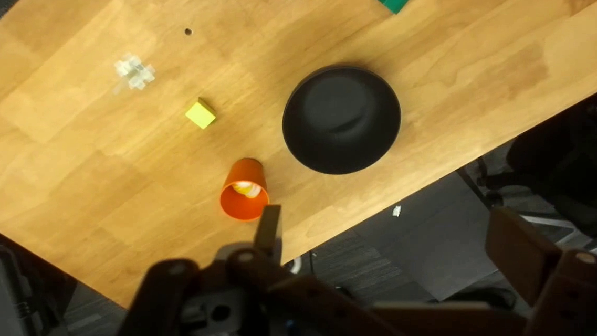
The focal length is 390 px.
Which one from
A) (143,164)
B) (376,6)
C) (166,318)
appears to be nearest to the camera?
(166,318)

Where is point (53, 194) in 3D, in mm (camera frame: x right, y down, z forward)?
(-418, 46, 672)

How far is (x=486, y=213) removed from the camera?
1073 millimetres

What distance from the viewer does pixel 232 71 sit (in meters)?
0.57

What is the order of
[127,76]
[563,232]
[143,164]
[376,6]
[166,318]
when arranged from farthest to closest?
[563,232] > [143,164] > [127,76] > [376,6] > [166,318]

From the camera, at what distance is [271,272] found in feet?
0.35

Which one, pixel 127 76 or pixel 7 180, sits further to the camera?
pixel 7 180

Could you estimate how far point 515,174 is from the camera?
4.715 ft

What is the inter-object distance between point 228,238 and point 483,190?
4.172 feet

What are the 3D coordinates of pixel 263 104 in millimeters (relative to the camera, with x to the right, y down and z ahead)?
(-53, -97, 598)

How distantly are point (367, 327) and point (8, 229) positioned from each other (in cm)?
83.0

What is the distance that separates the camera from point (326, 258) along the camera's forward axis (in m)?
1.82

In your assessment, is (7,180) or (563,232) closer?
(7,180)

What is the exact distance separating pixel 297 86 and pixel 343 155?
5.76 inches

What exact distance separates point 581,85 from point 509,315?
0.66 m

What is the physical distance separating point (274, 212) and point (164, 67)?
1.569 ft

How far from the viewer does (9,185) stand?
65.9 cm

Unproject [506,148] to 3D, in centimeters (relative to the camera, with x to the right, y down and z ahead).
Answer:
(84.7, -7.8, 154.3)

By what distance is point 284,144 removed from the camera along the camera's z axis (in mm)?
637

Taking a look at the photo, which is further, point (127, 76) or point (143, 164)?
point (143, 164)

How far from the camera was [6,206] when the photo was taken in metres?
0.68

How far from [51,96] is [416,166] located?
58.4cm

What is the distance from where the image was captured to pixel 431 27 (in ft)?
1.78
